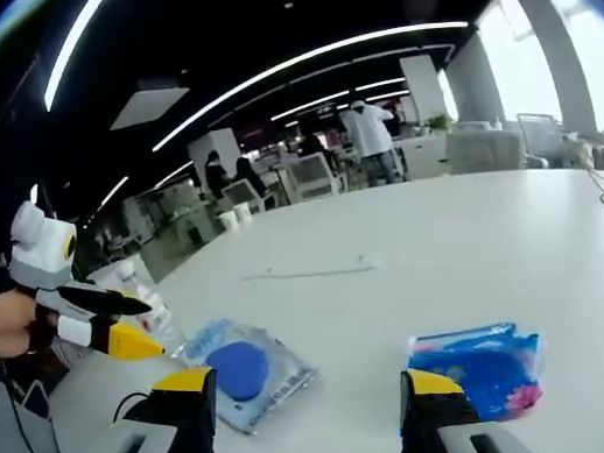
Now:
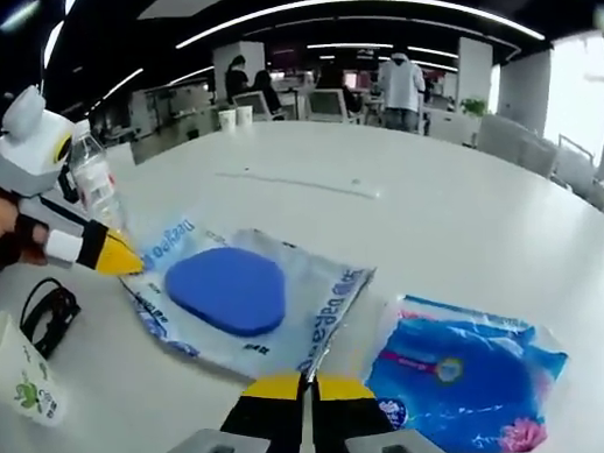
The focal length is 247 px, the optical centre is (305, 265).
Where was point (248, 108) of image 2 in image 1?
[244, 205]
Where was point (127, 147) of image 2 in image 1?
[139, 260]
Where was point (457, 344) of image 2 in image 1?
[455, 357]
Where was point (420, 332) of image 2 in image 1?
[427, 359]
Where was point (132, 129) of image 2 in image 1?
[133, 237]
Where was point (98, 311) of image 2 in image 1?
hidden
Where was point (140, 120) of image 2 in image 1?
[138, 227]
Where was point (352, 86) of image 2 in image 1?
[326, 147]
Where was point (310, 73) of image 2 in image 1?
[282, 144]
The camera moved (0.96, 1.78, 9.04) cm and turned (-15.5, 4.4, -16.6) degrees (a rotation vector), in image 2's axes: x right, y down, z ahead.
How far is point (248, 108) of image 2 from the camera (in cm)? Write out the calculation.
Same point in image 1: (244, 205)
Lens distortion: too large to triangulate
Depth: about 87.0 cm
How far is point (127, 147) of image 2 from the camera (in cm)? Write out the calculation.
Same point in image 1: (139, 260)
Lens distortion: too large to triangulate
Depth: about 145.0 cm
